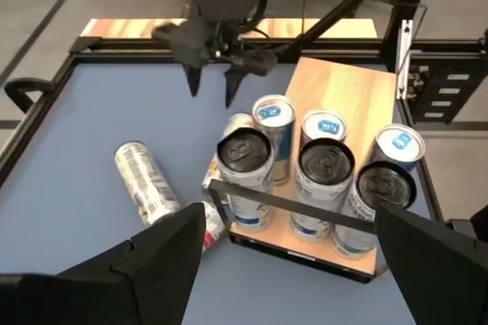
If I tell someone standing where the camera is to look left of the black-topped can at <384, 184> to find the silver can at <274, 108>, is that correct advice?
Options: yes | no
yes
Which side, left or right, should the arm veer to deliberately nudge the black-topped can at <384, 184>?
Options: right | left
right
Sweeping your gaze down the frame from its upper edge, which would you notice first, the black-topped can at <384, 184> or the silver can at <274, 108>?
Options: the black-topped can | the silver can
the silver can
